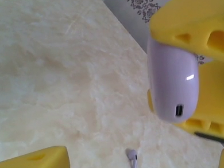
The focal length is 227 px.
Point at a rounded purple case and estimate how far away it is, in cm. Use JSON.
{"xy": [173, 80], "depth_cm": 9.5}
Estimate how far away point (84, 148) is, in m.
0.310
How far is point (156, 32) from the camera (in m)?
0.092
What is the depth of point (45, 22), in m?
0.430
